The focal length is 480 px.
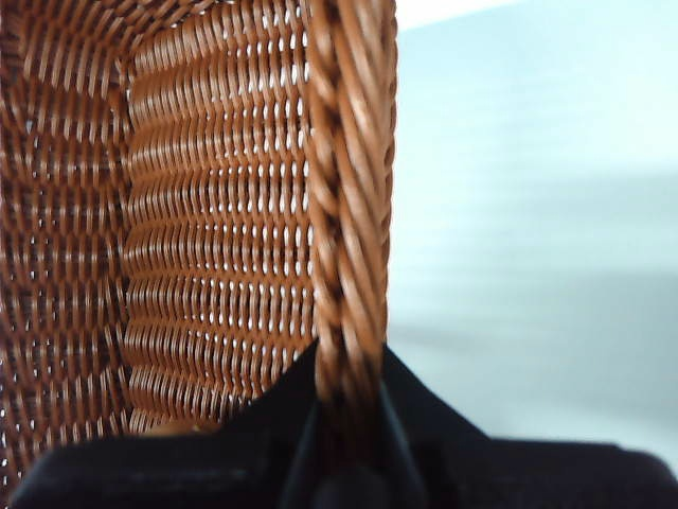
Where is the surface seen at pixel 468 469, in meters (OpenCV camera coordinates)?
(0.014, 0.026, 0.057)

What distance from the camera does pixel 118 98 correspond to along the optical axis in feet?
0.80

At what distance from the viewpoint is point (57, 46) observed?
0.746 feet

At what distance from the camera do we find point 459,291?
27.3 centimetres

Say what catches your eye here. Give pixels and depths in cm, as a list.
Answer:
- basket (213, 212): 20.9 cm

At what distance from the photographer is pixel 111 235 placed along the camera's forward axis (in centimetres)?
24.9

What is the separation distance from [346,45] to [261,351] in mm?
133

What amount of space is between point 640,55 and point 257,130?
212 millimetres

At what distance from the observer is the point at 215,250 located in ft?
0.68

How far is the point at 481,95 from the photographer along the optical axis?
0.30 meters

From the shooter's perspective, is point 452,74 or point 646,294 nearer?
point 646,294

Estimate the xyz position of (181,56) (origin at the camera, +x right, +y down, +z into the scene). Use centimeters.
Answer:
(-7.5, -8.9, 21.8)

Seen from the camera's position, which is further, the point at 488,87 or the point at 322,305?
the point at 488,87

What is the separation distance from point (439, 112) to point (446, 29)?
0.07 m

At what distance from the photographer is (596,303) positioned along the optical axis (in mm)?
235

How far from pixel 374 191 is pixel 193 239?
0.14 meters

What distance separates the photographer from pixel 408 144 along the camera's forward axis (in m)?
0.32

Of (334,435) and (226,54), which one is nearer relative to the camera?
(334,435)
